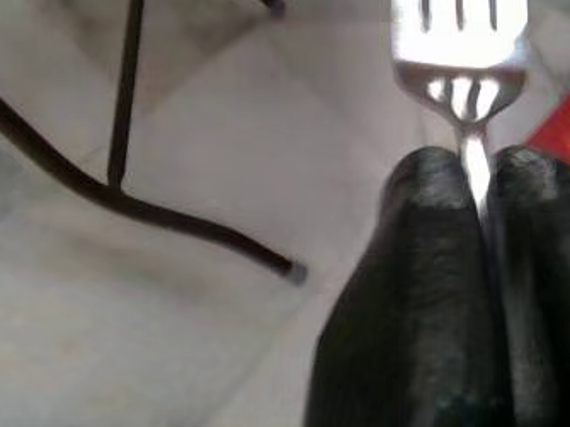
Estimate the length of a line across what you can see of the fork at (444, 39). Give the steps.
Physical size ≈ 2.2 cm
Endpoints: (392, 39), (523, 39)
Apparent size = 523 − 392 = 131 px
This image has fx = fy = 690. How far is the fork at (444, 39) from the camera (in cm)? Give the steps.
Depth = focal length × physical size / apparent size = 690 × 2.2 / 131 = 11.6 cm
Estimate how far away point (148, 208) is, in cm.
68.6
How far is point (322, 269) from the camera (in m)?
0.80
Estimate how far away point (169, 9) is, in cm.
96.2
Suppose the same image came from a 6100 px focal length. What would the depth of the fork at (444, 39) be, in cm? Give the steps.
Depth = focal length × physical size / apparent size = 6100 × 2.2 / 131 = 102.4 cm
